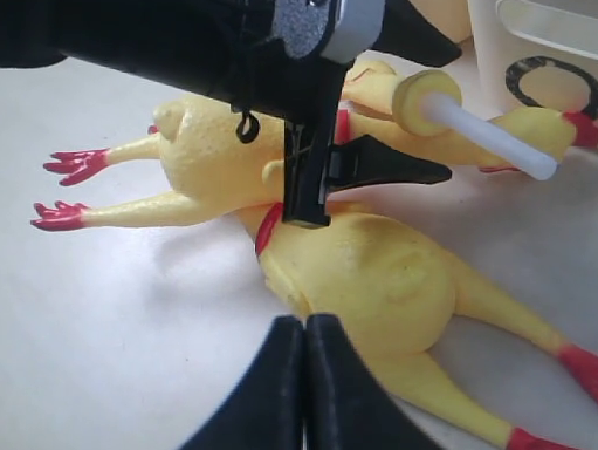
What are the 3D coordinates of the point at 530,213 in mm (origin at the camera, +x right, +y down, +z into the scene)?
(151, -7, 375)

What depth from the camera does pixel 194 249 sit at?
17.57 inches

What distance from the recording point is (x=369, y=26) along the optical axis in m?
0.22

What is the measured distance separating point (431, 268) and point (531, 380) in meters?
0.09

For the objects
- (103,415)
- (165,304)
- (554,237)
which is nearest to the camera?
(554,237)

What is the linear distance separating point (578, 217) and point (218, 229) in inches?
9.98

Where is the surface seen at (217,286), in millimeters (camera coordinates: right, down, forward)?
(-60, 45, 423)

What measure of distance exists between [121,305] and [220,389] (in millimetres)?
113

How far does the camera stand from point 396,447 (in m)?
0.07

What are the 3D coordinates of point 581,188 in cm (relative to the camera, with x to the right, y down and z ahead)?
(18.3, -2.4, 37.4)

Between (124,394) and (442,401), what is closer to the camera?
(442,401)

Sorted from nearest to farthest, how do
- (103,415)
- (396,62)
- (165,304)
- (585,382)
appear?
(585,382)
(103,415)
(165,304)
(396,62)

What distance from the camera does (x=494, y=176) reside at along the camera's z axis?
39.7 centimetres

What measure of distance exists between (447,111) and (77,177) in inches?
10.60

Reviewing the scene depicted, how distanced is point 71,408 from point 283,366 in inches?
14.48

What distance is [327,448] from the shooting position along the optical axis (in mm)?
73

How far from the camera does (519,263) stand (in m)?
0.36

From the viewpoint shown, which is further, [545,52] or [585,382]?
[545,52]

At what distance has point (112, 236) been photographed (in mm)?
480

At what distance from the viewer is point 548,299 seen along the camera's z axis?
0.34 meters

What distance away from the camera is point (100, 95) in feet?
1.90

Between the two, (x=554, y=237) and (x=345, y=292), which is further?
(x=554, y=237)

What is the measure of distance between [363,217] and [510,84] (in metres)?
0.14
